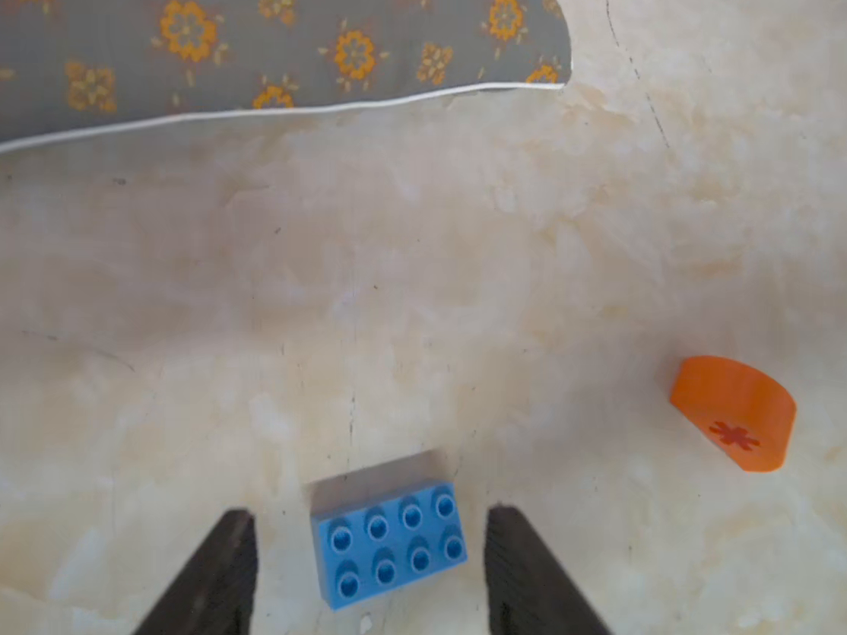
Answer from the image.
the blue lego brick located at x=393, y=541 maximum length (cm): 6.6
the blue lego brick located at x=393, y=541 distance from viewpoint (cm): 22.1
